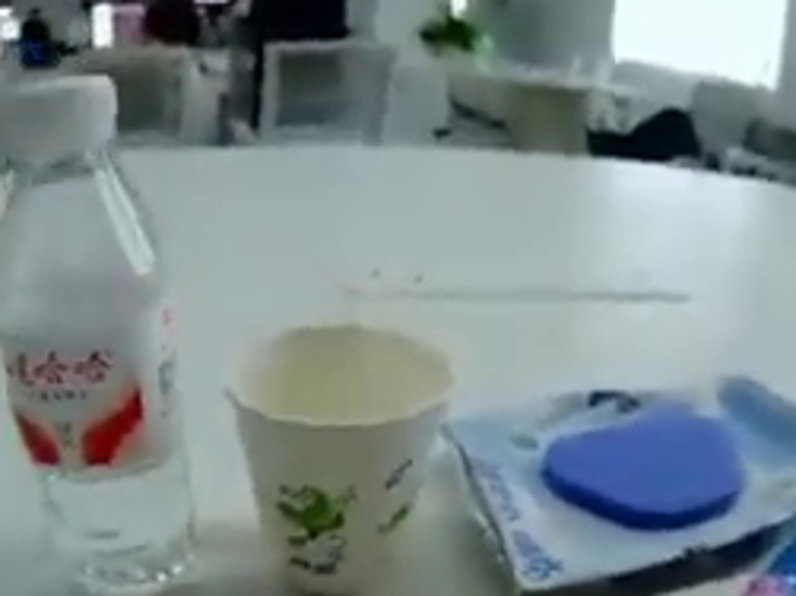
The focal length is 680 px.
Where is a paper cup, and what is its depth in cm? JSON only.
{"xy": [340, 401], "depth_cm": 24.1}
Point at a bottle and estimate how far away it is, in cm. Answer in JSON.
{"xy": [74, 271], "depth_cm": 17.3}
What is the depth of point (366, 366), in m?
0.24
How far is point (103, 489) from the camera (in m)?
0.20
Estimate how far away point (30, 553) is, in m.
0.25
